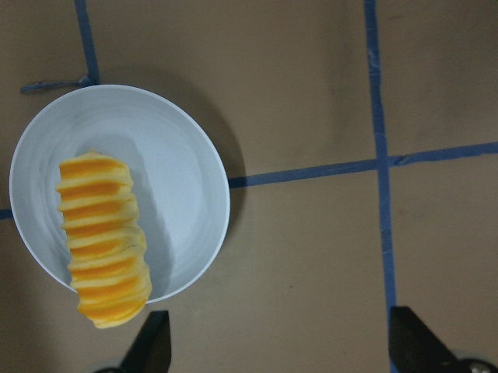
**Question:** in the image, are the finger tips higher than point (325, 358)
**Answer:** Yes.

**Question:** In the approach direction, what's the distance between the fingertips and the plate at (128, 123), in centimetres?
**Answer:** 17.8

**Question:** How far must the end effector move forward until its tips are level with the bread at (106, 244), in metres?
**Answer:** 0.141

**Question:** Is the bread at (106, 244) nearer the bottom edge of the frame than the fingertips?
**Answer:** No.

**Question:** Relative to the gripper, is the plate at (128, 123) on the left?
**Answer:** Yes.

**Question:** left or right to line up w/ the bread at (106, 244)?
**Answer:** left

